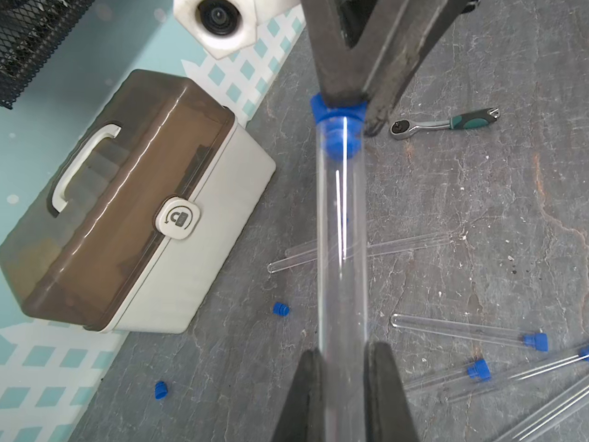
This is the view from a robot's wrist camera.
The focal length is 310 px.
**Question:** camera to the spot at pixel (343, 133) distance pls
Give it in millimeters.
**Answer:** It's 92 millimeters away.

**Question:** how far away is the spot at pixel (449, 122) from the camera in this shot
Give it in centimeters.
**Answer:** Looks like 41.4 centimeters.

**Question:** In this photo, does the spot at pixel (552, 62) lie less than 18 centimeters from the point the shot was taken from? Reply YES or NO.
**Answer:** NO

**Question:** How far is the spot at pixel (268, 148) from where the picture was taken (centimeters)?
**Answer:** About 61.8 centimeters from the camera.

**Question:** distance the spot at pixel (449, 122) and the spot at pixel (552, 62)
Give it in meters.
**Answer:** Roughly 0.159 meters in a straight line.

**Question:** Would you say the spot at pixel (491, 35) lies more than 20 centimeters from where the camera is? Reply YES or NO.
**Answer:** YES

